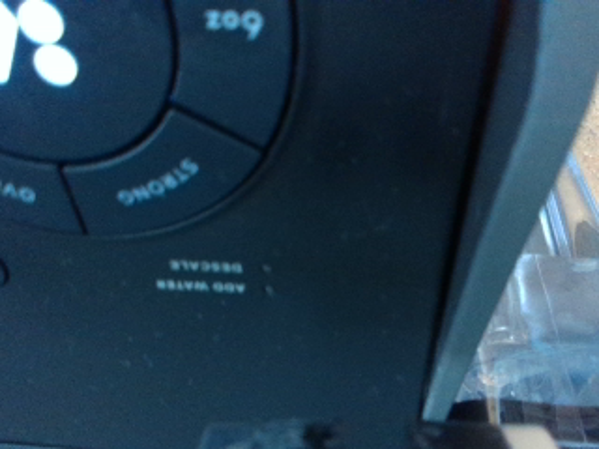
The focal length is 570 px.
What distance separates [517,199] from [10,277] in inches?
3.21

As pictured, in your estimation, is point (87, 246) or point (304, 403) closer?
point (87, 246)

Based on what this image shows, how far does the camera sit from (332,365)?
4.12 inches

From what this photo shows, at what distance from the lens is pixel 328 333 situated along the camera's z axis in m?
0.10

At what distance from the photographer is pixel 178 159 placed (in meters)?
0.07

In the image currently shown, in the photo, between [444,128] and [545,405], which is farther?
[545,405]

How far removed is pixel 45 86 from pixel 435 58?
0.151ft

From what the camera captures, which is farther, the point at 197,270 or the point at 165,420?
the point at 165,420

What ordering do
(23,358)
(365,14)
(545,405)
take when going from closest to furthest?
1. (365,14)
2. (23,358)
3. (545,405)

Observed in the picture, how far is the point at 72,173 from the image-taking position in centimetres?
7.8

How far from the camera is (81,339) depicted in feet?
0.35

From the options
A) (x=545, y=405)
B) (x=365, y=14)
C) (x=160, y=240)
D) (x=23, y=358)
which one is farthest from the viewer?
(x=545, y=405)

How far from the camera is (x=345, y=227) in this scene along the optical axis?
0.268 feet

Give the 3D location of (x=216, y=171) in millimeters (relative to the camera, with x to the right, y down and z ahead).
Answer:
(-12, -7, 76)

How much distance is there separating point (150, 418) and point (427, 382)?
0.198ft

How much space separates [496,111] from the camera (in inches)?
2.53

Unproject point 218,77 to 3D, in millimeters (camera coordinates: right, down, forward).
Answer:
(-11, -17, 67)

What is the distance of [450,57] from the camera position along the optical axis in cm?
6.3

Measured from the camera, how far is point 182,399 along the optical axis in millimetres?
117

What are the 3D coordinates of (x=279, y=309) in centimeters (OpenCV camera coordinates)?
(-0.5, 1.4, 9.5)

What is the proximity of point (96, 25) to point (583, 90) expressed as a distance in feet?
0.17

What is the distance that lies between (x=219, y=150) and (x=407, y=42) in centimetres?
2.7
